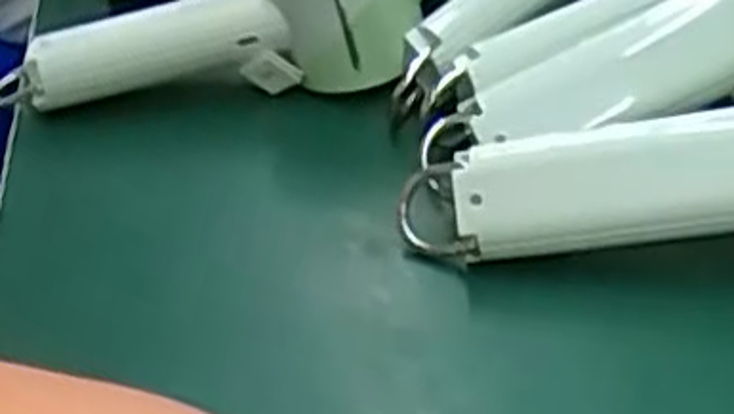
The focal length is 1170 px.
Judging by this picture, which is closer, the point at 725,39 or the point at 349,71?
the point at 725,39

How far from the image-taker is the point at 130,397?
0.292m

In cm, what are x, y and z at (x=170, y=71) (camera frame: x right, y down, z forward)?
(-9.1, -6.3, 54.2)

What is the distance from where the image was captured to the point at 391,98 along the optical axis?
49.6cm

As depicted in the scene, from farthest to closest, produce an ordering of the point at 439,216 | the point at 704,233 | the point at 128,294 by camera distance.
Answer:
the point at 128,294 > the point at 439,216 > the point at 704,233

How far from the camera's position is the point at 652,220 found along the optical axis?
394mm

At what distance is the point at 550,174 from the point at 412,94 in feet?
0.397

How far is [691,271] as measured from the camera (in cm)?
40.1

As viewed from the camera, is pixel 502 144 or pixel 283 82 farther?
pixel 283 82

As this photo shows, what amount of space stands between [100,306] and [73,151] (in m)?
0.070

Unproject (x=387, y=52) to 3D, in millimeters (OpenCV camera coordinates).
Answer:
(9, -67, 505)

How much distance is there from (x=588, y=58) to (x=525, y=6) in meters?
0.043

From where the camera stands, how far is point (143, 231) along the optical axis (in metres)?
0.489

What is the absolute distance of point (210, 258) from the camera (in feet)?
1.546

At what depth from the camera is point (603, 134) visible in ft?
1.337

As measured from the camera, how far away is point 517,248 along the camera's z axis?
1.352 ft

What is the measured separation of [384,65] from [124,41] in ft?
0.425

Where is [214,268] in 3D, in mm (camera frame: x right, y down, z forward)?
(-61, 24, 468)

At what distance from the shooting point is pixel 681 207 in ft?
1.278

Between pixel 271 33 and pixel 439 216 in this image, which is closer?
pixel 439 216

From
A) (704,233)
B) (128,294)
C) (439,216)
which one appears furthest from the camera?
(128,294)

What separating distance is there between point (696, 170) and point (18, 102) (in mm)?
304

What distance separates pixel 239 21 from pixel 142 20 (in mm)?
53
